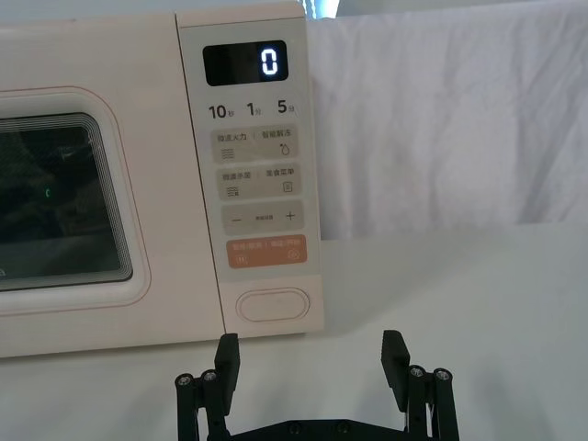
Question: Checking: how far is the orange button at (280,250) from my camera right now (cm)? Roughly is fine. Answer in JSON.
Answer: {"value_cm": 27}

Question: I'm about to grab the orange button at (280,250). How wide is it (cm)? Roughly is fine. Answer in JSON.
Answer: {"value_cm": 2}

Question: What's the physical length of the orange button at (280,250) (cm)? Roughly is fine. Answer in JSON.
Answer: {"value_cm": 6}

